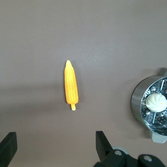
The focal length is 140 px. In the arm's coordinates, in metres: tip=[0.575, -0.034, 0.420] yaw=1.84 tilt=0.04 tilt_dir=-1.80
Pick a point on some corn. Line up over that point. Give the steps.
Corn: at (71, 85)
Going straight down, the gripper lands at: (65, 89)
Offset right in the picture ~ 0.025 m
Offset up in the picture ~ 0.015 m
Picture right, in the arm's axes = (cos(yaw), sin(yaw)) = (cos(1.84), sin(1.84)) = (-0.266, 0.964)
Picture up, in the arm's axes = (-sin(yaw), cos(yaw)) = (-0.964, -0.266)
Move = offset right * picture right + offset up * picture up = 0.025 * (-0.266, 0.964) + 0.015 * (-0.964, -0.266) = (-0.021, 0.020) m
Target = tip + move = (0.575, -0.034) + (-0.021, 0.020) = (0.554, -0.014) m
Distance to move = sqrt((-0.021)**2 + 0.020**2) = 0.029 m
Already lined up (within 0.02 m)? 0.029 >= 0.02, so no
